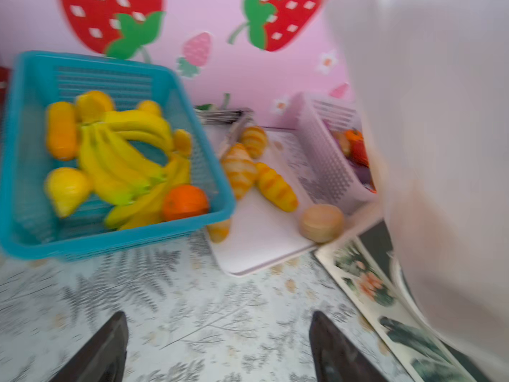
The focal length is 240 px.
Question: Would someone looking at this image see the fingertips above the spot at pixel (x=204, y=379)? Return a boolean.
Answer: True

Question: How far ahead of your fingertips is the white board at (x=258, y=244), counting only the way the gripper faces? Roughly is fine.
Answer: About 28cm

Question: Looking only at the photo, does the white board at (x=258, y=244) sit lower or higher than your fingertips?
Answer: Higher

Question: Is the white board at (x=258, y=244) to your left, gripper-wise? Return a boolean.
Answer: False

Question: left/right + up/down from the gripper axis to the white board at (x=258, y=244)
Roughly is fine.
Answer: 7cm to the right, 19cm down

